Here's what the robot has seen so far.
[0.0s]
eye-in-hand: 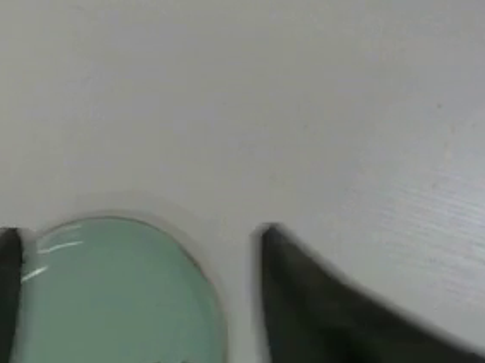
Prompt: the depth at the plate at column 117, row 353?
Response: It's roughly 485 millimeters from the lens.

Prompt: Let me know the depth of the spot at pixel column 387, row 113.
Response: That's 503 millimeters.

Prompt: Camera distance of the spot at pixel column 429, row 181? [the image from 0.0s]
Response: 483 millimeters or so.

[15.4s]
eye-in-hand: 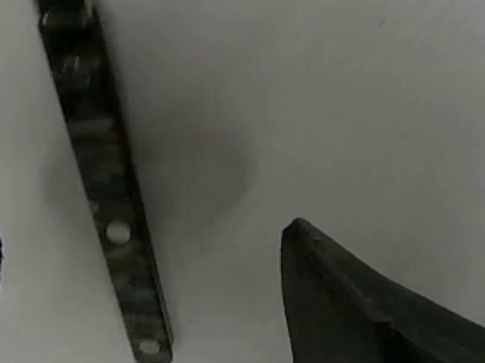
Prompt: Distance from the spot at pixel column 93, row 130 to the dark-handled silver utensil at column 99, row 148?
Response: ~5 millimeters

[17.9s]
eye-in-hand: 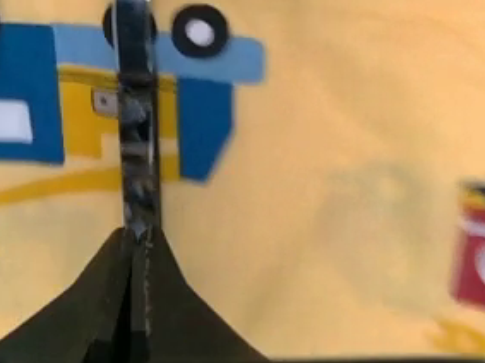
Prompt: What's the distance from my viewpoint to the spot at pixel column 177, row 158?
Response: Around 232 millimeters.

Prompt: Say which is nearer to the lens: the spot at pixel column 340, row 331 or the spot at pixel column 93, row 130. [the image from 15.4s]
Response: The closer one is the spot at pixel column 340, row 331.

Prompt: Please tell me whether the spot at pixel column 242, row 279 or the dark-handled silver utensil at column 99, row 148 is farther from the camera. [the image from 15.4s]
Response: Looks like the spot at pixel column 242, row 279.

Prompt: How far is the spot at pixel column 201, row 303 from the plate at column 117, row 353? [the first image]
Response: Close to 72 millimeters.

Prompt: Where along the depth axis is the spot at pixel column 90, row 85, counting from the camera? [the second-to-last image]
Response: Around 145 millimeters.

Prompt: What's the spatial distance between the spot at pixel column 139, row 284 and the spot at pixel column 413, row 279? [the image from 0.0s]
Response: Straight line: 190 millimeters.

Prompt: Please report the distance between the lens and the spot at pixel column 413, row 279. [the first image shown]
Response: The camera is 466 millimeters from the spot at pixel column 413, row 279.

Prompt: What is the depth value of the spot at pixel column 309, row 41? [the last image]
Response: Depth: 208 millimeters.

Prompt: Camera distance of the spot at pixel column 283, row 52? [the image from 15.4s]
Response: That's 151 millimeters.

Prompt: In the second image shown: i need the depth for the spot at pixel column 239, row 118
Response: Depth: 161 millimeters.

